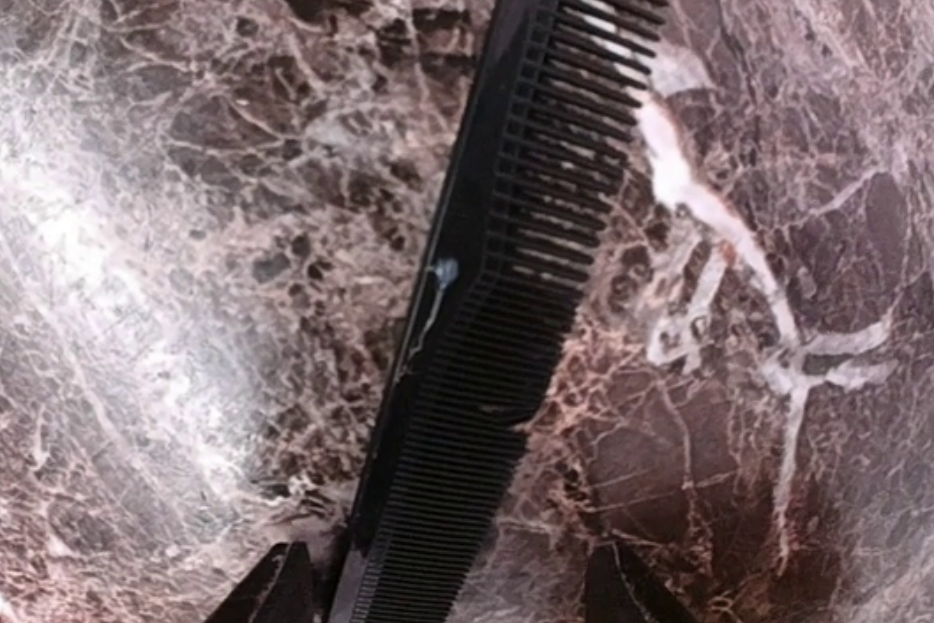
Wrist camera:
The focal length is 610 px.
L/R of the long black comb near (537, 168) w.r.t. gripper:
right
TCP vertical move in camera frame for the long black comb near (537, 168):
up
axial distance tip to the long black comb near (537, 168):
2 cm
